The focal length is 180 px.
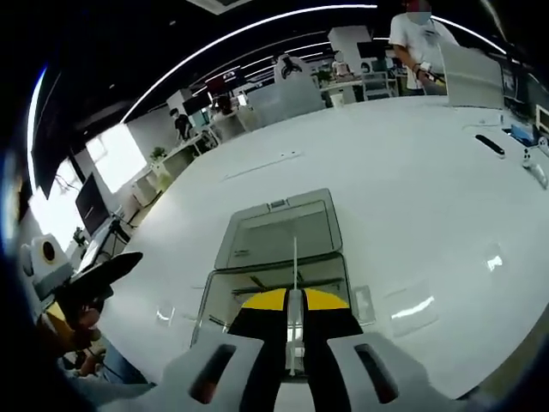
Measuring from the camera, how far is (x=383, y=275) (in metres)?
0.178

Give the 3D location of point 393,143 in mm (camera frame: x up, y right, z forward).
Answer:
(170, 269, 390)

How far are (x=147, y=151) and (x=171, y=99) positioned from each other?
1.984 metres

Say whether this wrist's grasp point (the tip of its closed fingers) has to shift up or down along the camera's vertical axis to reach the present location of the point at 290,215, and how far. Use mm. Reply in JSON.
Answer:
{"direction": "up", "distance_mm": 46}

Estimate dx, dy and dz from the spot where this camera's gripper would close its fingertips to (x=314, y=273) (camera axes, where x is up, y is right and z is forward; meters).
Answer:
(-0.016, 0.018, 0.067)

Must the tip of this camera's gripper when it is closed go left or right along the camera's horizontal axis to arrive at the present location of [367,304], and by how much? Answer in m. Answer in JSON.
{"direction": "right", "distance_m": 0.055}

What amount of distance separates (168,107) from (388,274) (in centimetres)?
720.4

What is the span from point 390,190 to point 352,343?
0.928ft

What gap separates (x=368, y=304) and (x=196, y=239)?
0.365 meters

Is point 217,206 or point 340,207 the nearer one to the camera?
point 340,207

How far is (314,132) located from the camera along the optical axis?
63.1 cm

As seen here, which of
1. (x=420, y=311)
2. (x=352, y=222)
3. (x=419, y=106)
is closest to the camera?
(x=420, y=311)

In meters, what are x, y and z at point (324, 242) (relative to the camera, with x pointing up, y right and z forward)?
(-0.038, 0.042, 0.210)

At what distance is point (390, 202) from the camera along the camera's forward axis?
0.255 meters

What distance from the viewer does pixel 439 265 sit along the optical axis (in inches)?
5.96

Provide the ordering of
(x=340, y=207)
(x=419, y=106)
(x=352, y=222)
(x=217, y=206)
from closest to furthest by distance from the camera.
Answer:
(x=352, y=222) → (x=340, y=207) → (x=217, y=206) → (x=419, y=106)

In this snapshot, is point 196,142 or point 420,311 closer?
point 420,311

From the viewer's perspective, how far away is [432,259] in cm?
16.1

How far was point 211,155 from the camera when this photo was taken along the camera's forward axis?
97.7cm

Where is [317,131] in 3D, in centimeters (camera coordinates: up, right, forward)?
(29.2, 10.9, 63.0)

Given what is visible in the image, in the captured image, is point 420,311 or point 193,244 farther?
point 193,244

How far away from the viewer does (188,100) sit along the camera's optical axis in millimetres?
2983

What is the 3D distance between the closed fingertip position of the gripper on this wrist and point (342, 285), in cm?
8.3

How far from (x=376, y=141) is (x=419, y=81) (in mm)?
1072

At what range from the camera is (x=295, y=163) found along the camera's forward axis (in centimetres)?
47.3

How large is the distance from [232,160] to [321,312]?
73.3 centimetres

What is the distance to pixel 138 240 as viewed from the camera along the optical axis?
49.8cm
